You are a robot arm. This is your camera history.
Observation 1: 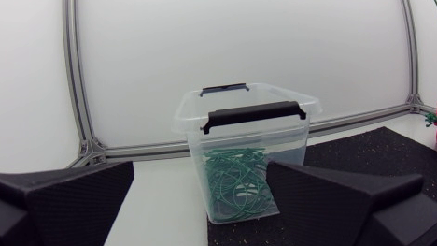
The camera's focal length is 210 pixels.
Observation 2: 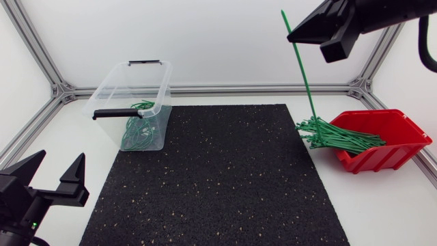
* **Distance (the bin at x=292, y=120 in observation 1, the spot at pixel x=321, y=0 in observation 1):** 578 mm.
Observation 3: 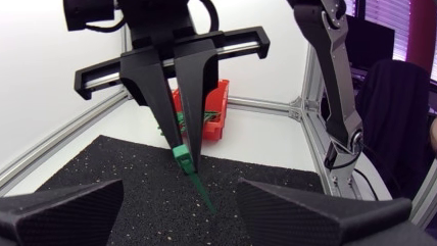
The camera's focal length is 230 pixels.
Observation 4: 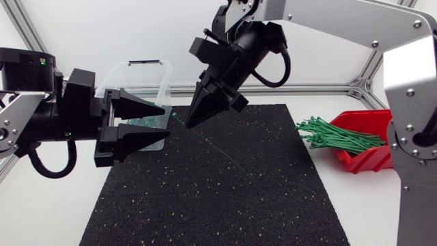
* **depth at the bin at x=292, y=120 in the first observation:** 241 mm.
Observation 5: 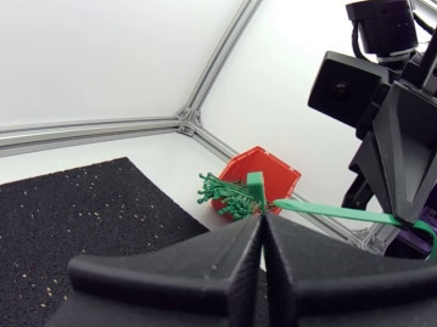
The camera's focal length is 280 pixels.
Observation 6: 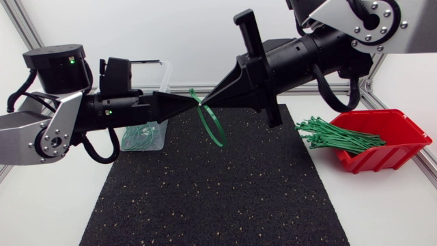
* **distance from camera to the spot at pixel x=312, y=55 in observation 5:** 736 mm.
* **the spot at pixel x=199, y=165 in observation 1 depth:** 257 mm.
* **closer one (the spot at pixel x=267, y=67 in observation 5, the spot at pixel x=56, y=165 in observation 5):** The spot at pixel x=56, y=165 in observation 5.
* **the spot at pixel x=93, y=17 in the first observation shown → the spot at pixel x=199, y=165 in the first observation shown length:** 580 mm.
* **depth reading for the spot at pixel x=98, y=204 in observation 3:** 72 mm.
